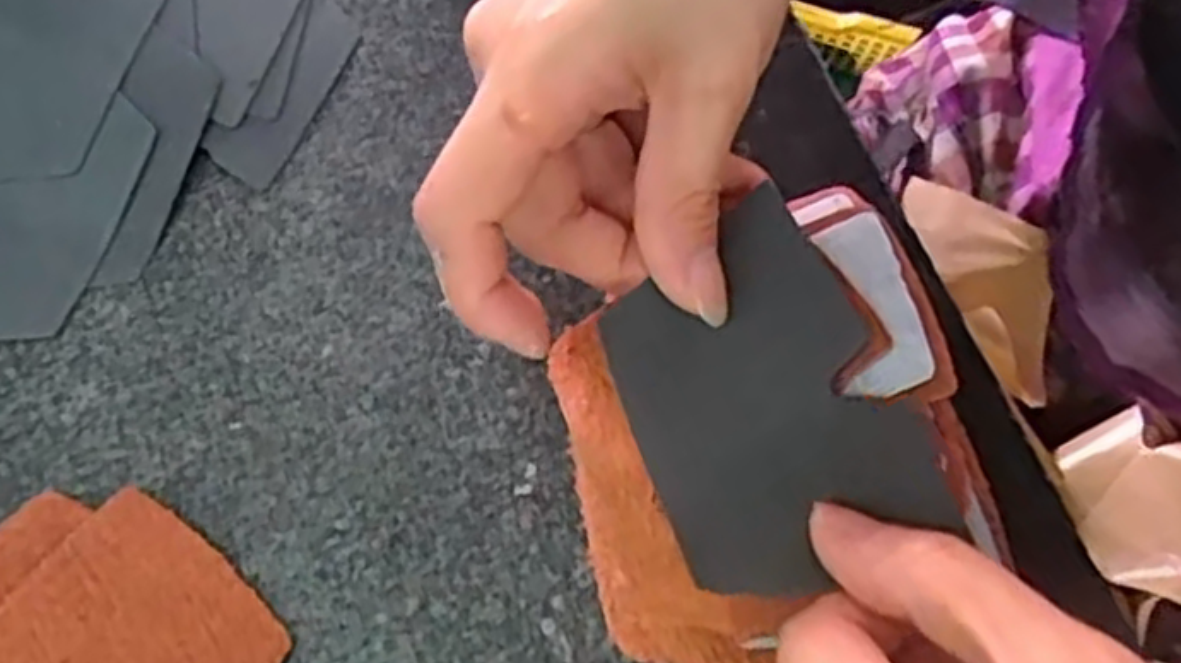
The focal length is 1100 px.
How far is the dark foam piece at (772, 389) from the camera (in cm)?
24.2
